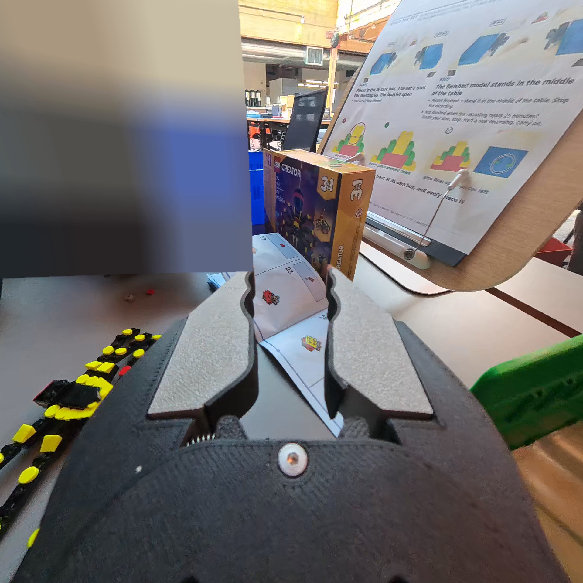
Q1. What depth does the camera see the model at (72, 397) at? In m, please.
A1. 0.170 m.

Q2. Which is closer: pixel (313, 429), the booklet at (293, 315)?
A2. Pixel (313, 429).

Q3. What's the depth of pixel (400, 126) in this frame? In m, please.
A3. 0.302 m.

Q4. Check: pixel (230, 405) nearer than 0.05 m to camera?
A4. No.

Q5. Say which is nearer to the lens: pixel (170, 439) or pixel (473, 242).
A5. Pixel (170, 439).

